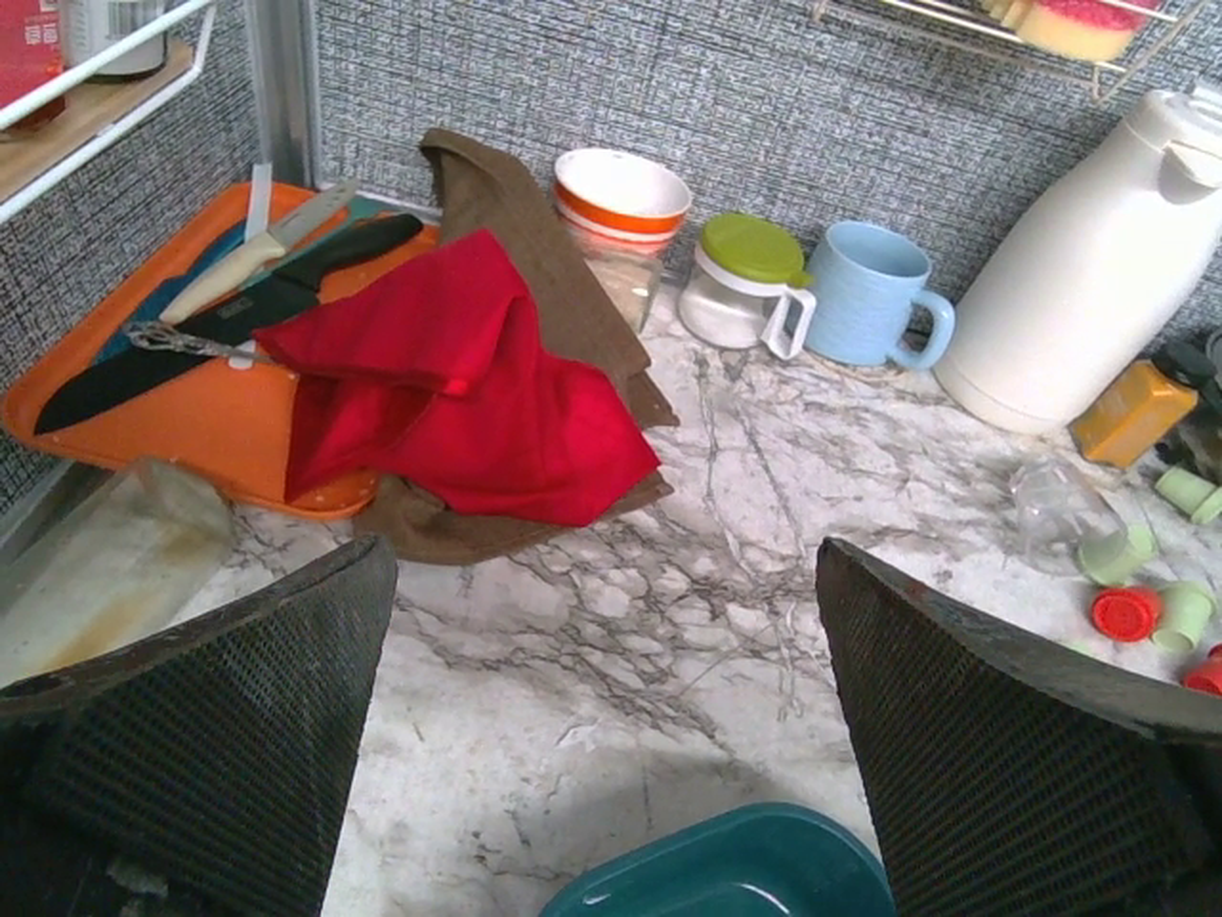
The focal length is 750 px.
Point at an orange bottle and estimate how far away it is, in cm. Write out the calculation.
Location: (1152, 396)
Endpoints: (1123, 372), (1164, 434)
Size in the image = √((1164 - 1123)² + (434 - 372)²) = 74 px
Real size ≈ 6.0 cm
Distance from the camera = focal length · real size / size in the image = 750 · 6.0 / 74 = 60.8 cm
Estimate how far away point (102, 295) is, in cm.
47.7
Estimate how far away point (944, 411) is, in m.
0.63
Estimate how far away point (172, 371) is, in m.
0.47
